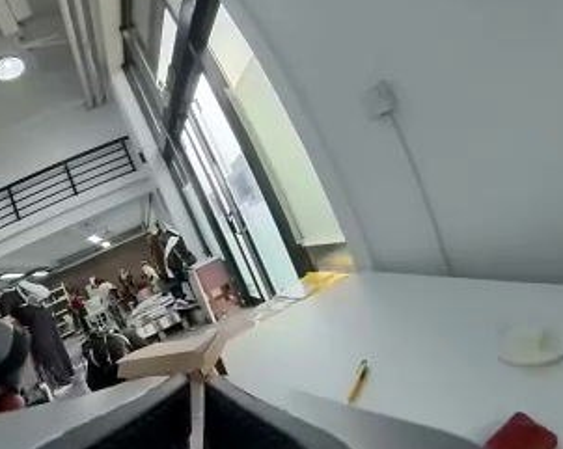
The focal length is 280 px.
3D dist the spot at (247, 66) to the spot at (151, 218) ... 4123 millimeters
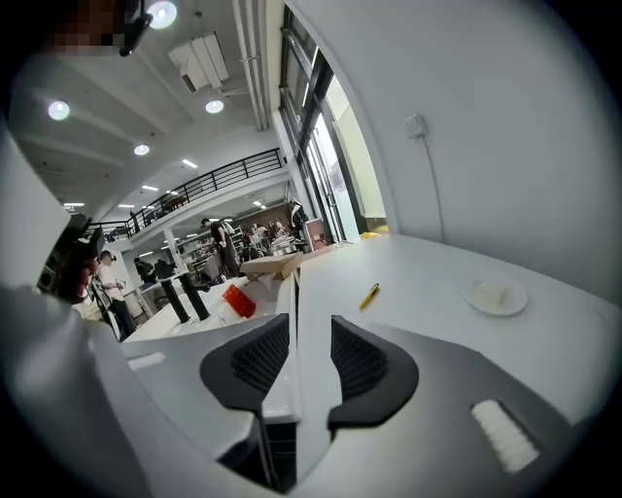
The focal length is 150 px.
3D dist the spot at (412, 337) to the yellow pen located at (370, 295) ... 165 millimeters
